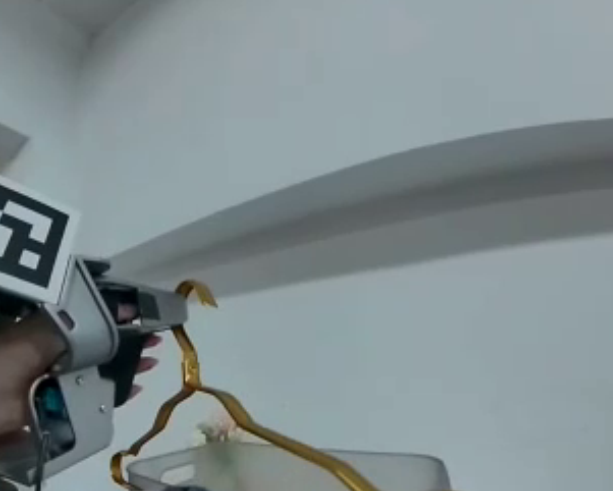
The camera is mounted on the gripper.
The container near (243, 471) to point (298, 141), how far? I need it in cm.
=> 66.8 centimeters
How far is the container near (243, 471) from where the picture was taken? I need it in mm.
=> 449 millimeters
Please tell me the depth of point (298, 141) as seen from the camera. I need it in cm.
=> 69.0 centimeters
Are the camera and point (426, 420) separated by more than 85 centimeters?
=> No
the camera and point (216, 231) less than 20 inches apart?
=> No
